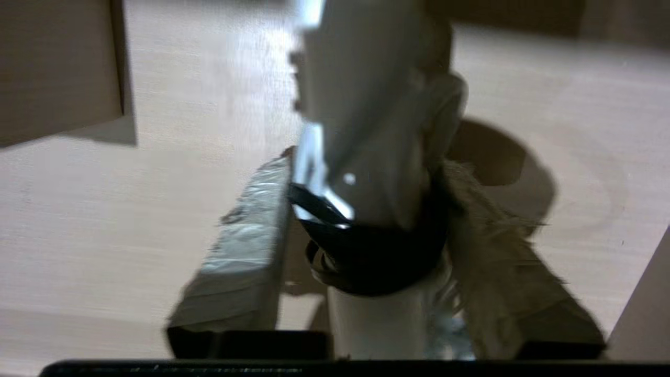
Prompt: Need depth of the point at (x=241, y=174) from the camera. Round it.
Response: 0.18 m

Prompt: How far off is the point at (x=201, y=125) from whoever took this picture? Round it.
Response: 0.17 m

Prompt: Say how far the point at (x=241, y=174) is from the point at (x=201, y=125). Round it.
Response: 0.03 m

